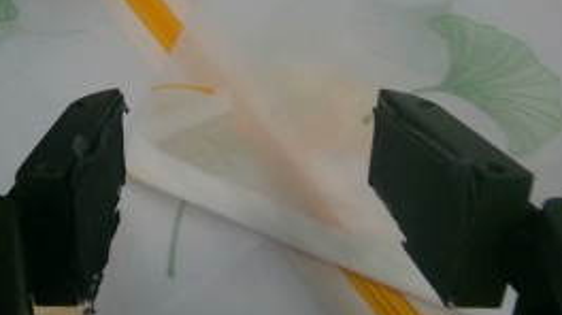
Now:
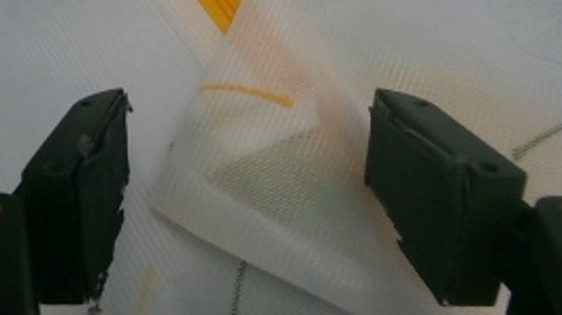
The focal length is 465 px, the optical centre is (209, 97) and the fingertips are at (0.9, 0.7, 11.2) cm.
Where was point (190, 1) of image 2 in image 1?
[146, 34]
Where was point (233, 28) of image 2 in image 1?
[175, 49]
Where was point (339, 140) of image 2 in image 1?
[247, 119]
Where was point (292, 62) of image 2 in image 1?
[215, 69]
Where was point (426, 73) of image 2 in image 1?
[309, 71]
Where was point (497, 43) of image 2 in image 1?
[356, 50]
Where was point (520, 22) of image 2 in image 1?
[371, 36]
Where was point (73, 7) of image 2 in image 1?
[68, 45]
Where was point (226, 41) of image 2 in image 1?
[170, 57]
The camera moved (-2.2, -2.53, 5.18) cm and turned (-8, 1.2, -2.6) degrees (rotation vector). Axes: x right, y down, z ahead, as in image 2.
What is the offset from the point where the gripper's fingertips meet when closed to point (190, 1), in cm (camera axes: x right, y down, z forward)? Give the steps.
Match in image 1: (146, 34)
Lens distortion: small
Without the rotation = (146, 34) rotated by (8, -1.2, 2.6) degrees = (139, -37)
Disparity in x = 139 - 190 = -51 px
Pixels from centre = 139 - 209 = -70 px
Depth = (focal length * move right - pixels from centre * move ahead) / disparity = (465 * (-2.2) - (-70) * 5.18) / (-51) = (-1023 - (-362.6)) / (-51) = -660.4 / (-51) = 12.9 cm
Right of the camera = (x - centre x) * depth / focal length = (190 - 209) * 12.9 / 465 = -0.5 cm
Down from the camera = (y - centre y) * depth / focal length = (1 - 97) * 12.9 / 465 = -2.7 cm
Offset = (right, down, depth) - fingertips = (-0.5, -2.7, 12.9) - (0.9, 0.7, 11.2) = (-1.4, -3.4, 1.7) cm
Between the fingers? no
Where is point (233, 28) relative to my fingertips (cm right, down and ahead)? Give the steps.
Match in image 1: (175, 49)
Lens distortion: small
Without the rotation = (175, 49) rotated by (8, -1.2, 2.6) degrees = (168, -20)
Disparity in x = 168 - 233 = -65 px
Pixels from centre = 168 - 209 = -41 px
Depth = (focal length * move right - pixels from centre * move ahead) / disparity = (465 * (-2.2) - (-41) * 5.18) / (-65) = (-1023 - (-212.38)) / (-65) = -810.62 / (-65) = 12.5 cm
Right of the camera = (x - centre x) * depth / focal length = (233 - 209) * 12.5 / 465 = 0.6 cm
Down from the camera = (y - centre y) * depth / focal length = (28 - 97) * 12.5 / 465 = -1.9 cm
Offset = (right, down, depth) - fingertips = (0.6, -1.9, 12.5) - (0.9, 0.7, 11.2) = (-0.3, -2.6, 1.3) cm
Between the fingers? no
